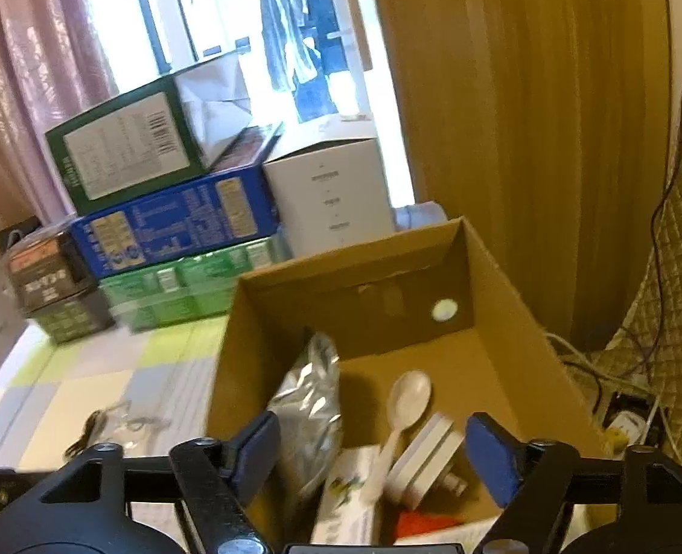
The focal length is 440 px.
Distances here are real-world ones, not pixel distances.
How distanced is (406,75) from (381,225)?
9.69 inches

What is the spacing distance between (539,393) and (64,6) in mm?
1722

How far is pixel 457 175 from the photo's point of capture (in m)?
0.69

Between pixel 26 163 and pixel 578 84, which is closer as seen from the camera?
pixel 578 84

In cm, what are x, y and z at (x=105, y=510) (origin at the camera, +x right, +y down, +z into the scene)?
(-4.0, 3.7, 6.0)

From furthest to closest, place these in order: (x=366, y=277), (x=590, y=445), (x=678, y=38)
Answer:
(x=678, y=38), (x=366, y=277), (x=590, y=445)

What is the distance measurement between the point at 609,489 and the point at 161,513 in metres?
0.39

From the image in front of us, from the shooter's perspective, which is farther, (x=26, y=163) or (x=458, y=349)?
(x=26, y=163)

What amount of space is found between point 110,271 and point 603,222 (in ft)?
2.71

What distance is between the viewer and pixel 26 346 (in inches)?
26.49

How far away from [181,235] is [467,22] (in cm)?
49.0

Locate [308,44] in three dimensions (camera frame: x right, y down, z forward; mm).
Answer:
(-166, -1082, 1902)

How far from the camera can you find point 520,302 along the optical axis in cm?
27.9

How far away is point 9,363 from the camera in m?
0.64

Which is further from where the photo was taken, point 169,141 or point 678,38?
point 678,38

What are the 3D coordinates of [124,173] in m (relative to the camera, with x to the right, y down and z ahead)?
(-0.258, -0.126, 0.487)

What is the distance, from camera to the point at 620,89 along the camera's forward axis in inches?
23.73

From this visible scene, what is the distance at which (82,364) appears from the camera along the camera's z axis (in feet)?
1.92

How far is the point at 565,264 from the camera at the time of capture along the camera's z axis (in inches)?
31.05

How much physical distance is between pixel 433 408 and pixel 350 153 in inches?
11.17

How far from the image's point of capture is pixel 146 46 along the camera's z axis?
1429 mm

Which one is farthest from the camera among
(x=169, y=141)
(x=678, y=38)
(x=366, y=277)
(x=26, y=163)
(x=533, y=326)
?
(x=26, y=163)

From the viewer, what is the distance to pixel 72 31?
3.906 feet
